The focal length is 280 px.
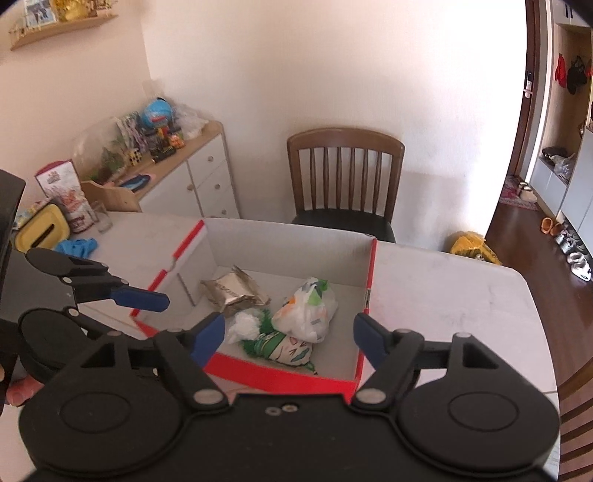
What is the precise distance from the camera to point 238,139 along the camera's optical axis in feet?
3.83

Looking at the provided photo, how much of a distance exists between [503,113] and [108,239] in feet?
4.76

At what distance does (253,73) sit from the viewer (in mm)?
941

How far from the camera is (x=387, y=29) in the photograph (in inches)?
27.53

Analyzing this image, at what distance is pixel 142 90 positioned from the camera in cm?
98.7

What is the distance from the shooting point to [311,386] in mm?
253

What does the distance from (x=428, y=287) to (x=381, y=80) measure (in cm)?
82.8

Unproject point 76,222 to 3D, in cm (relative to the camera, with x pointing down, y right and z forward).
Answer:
(-9.3, -63.8, 64.0)

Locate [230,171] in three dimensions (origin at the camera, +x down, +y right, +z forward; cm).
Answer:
(-40.2, -29.4, 129.4)

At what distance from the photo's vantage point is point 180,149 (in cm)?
99.3

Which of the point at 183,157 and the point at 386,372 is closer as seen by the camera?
the point at 386,372

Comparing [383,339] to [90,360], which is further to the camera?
[383,339]

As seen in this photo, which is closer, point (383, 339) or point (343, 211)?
point (383, 339)

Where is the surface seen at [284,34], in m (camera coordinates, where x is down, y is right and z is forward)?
(-0.830, -0.021, 0.803)

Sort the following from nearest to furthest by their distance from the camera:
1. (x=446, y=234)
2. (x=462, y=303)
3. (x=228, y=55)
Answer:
(x=462, y=303) → (x=228, y=55) → (x=446, y=234)

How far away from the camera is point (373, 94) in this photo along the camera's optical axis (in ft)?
2.95

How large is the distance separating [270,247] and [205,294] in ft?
0.43

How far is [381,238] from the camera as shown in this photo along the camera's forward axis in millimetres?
1044

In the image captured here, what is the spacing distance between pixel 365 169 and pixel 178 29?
1043 millimetres

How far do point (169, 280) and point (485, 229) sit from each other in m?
1.40

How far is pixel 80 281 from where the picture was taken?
160 mm

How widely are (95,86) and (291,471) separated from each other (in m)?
1.25

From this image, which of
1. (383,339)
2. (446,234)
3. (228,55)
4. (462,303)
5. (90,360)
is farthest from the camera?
(446,234)
